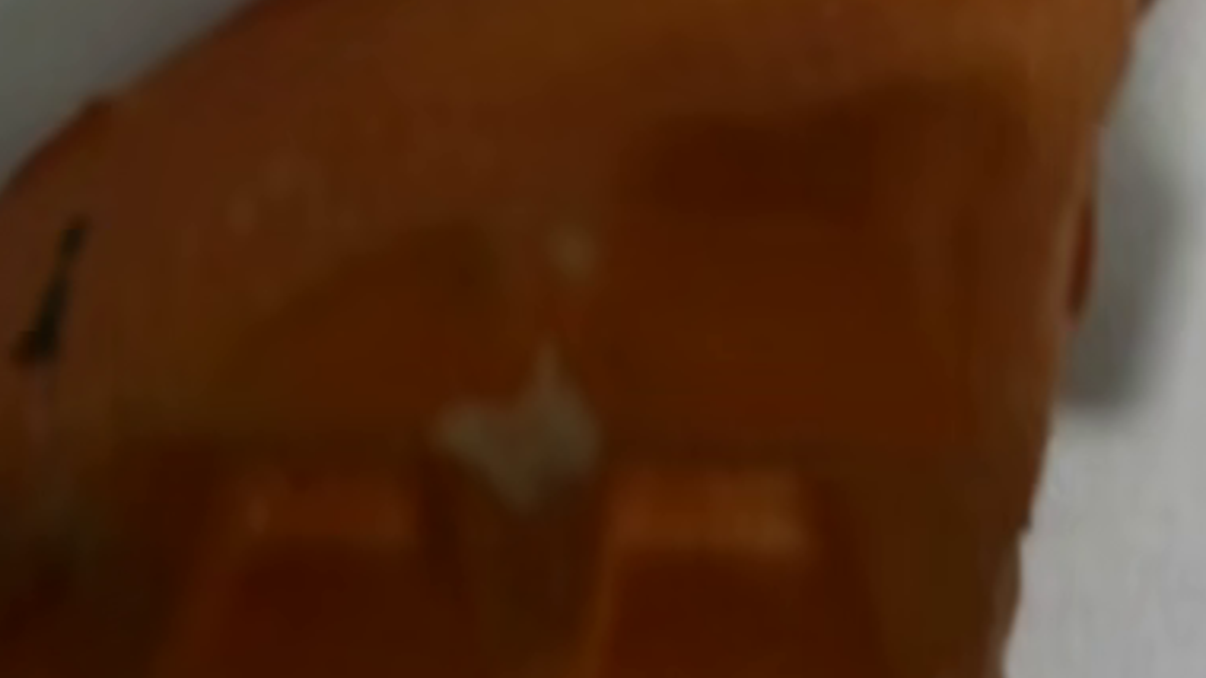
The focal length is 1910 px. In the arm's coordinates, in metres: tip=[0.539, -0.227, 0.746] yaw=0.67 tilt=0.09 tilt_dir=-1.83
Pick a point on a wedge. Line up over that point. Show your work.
Wedge: at (545, 367)
Spot straight below the gripper: (483, 580)
Offset right in the picture ≈ 0.004 m
Offset up in the picture ≈ 0.024 m
Picture right, in the arm's axes = (cos(yaw), sin(yaw)) = (cos(0.67), sin(0.67)) = (0.784, 0.621)
Picture up, in the arm's axes = (-sin(yaw), cos(yaw)) = (-0.621, 0.784)
Move = offset right × picture right + offset up × picture up = 0.004 × (0.784, 0.621) + 0.024 × (-0.621, 0.784) = (-0.012, 0.021) m
Target = tip + move = (0.539, -0.227) + (-0.012, 0.021) = (0.527, -0.206) m
Length of the move = √((-0.012)² + 0.021²) = 0.024 m
Lined up before the move (within 0.02 m)? 0.024 ≥ 0.02, so no
